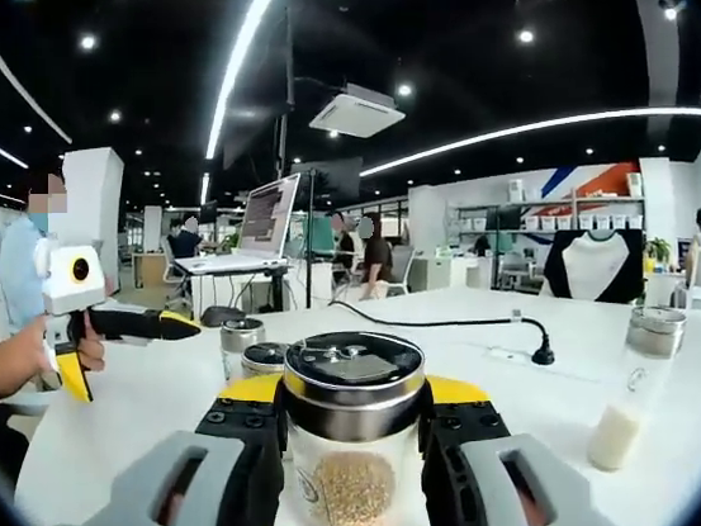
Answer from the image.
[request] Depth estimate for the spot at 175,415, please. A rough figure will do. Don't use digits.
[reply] nineteen centimetres
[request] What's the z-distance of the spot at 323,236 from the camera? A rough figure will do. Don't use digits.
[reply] one hundred ninety centimetres
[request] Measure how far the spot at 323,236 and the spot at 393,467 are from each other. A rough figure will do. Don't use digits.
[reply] one hundred eighty-four centimetres
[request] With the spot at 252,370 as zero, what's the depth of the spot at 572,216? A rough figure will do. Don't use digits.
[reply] three hundred fourteen centimetres
